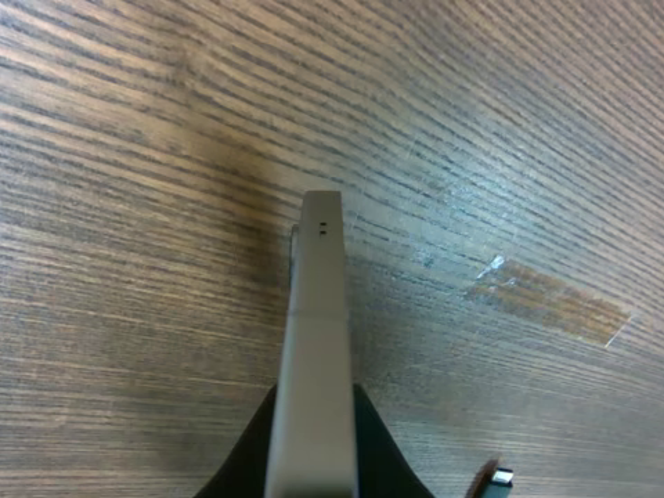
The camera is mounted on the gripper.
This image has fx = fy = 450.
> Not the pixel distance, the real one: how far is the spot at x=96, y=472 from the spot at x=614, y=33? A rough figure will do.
approximately 7 inches
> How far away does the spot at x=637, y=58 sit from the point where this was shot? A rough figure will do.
approximately 5 inches
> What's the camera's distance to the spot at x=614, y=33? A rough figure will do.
approximately 5 inches
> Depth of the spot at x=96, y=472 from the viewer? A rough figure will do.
approximately 5 inches
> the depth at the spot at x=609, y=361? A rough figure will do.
approximately 8 inches
